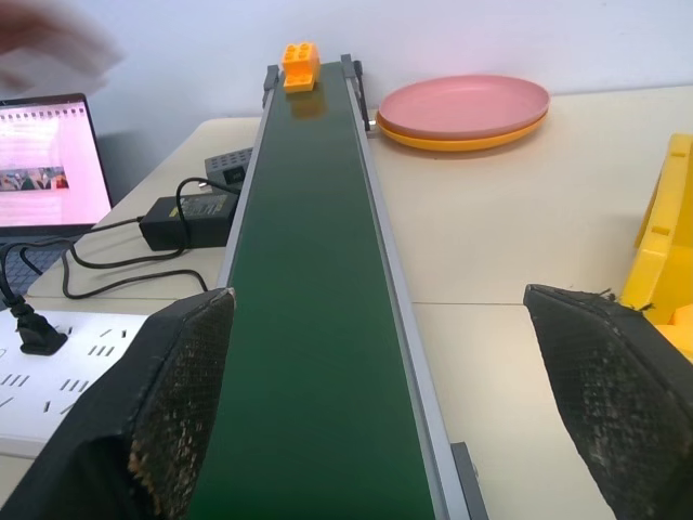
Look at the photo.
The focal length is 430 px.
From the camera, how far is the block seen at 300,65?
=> 51.6 centimetres
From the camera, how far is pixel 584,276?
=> 29.5 centimetres
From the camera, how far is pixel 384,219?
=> 26.6 centimetres
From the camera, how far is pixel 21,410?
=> 25.3 centimetres
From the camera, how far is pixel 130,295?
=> 36.8 centimetres
